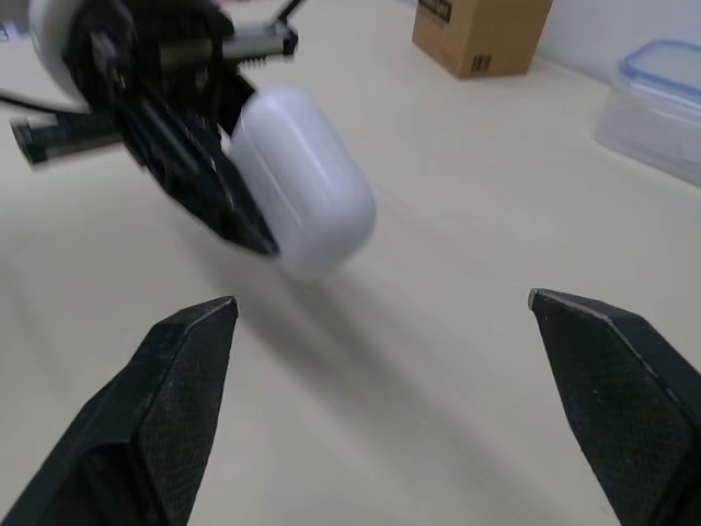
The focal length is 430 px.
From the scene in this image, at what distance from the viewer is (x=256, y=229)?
130 mm

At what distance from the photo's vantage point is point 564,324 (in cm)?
8.8

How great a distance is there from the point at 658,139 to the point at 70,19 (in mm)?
475

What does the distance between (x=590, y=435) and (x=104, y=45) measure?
18.0 cm

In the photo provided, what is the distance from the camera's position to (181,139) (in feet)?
0.474

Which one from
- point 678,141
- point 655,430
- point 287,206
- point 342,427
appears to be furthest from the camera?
point 678,141

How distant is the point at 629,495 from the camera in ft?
0.218

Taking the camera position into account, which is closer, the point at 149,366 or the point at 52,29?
the point at 149,366

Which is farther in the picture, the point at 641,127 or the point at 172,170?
the point at 641,127

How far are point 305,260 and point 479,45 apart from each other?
49.7cm

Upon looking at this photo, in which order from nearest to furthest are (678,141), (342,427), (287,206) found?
(287,206), (342,427), (678,141)

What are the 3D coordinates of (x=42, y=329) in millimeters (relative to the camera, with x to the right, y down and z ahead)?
(-180, 38, 244)

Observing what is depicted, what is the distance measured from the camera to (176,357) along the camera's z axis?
0.069 m

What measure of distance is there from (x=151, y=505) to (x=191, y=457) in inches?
0.42

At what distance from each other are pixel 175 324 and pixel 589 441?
0.079 meters

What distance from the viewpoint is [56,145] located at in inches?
5.86

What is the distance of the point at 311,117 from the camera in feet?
0.415

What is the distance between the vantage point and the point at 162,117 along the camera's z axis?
0.149m

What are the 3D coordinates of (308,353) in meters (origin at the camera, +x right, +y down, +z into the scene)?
(-0.026, 0.052, 0.249)

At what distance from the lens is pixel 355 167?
0.409ft

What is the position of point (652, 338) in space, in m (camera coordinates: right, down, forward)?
(0.049, 0.012, 0.069)

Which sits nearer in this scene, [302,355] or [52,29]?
[52,29]

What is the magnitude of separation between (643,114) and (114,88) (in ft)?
1.492
